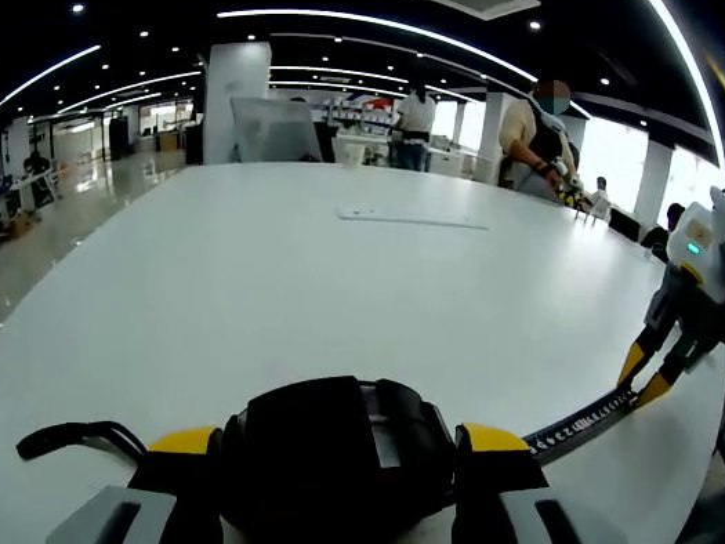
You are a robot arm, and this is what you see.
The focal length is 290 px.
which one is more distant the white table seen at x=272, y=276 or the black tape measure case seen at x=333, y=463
The white table.
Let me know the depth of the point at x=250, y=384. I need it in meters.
Roughly 0.174 m.
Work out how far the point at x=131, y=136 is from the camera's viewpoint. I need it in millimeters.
Roughly 4019 mm.
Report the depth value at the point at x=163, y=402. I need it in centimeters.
Roughly 14.4 cm.
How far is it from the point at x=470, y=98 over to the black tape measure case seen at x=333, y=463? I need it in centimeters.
Roughly 723.7 cm.
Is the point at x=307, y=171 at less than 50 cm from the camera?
No.
